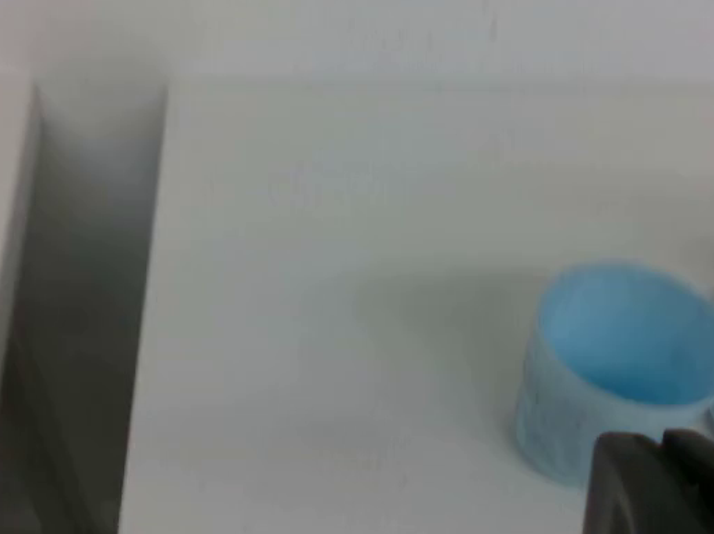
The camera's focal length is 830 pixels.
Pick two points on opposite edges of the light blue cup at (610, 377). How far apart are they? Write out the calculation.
True size ≈ 7.4 cm
Endpoints: (525, 353), (711, 405)
Size in the image = √((711 - 525)² + (405 - 353)²) = 193 px
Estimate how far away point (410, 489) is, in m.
0.39
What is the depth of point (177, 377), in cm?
42.3
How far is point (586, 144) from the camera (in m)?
0.58
